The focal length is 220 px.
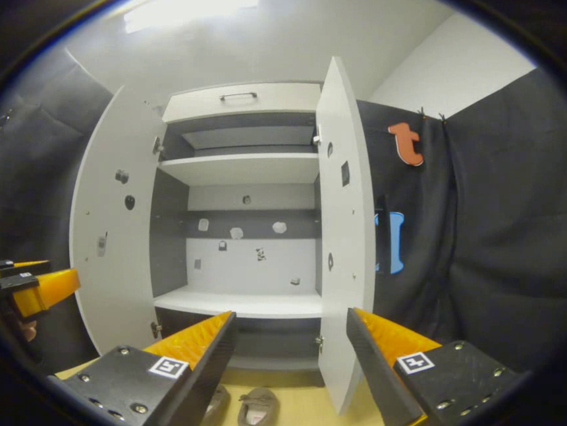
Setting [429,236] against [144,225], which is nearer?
[144,225]

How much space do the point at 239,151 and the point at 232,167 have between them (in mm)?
235

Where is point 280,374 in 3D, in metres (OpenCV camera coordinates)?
(-0.017, 0.657, 0.546)

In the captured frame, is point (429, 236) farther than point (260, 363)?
Yes

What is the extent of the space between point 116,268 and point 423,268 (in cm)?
112.9

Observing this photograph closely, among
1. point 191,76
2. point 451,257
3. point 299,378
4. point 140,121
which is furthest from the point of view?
point 191,76

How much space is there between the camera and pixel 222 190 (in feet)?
2.615

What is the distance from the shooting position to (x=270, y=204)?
79.7cm

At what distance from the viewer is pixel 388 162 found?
2.815 feet

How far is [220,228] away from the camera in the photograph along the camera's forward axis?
77.3 cm

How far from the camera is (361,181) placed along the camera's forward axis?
0.250 metres

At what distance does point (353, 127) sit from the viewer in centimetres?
26.5

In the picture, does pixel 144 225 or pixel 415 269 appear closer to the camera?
pixel 144 225

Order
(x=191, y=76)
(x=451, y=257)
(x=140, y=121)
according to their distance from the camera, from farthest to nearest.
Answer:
(x=191, y=76), (x=451, y=257), (x=140, y=121)

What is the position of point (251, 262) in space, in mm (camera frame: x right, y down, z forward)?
(-121, 206, 758)

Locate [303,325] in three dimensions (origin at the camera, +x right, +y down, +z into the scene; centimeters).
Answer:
(7.8, 51.1, 73.3)

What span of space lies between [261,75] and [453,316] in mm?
2488

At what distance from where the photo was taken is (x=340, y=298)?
317 mm

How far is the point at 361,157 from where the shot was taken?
256mm

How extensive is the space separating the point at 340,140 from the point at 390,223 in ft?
2.088

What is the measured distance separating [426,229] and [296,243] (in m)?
0.621

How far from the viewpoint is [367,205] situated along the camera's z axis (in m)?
0.244

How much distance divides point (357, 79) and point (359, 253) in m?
2.208
